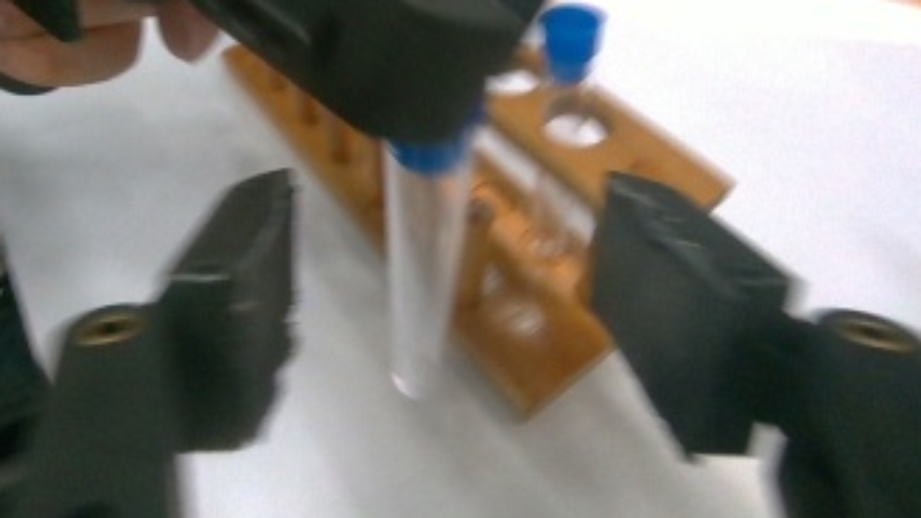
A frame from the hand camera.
In 'the blue-capped tube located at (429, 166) is ___ the camera than the blue cap located at (572, 21)', which phrase, closer to or farther from, would make the sentence wrong?
farther from
If a depth map placed the blue cap located at (572, 21) at the distance where the blue-capped tube really is, would the mapped distance for the blue cap located at (572, 21) be too high or too low?
too low
Which appears later when sweeping across the photo from left to right, the blue cap located at (572, 21) or the blue-capped tube?
the blue cap
Picture a shutter sliding up over the image from the bottom. Which gets covered first: the blue-capped tube or the blue cap located at (572, 21)?
the blue-capped tube
In standard image pixel coordinates, would the check x(the blue cap located at (572, 21)) > x(the blue-capped tube) pass?
yes
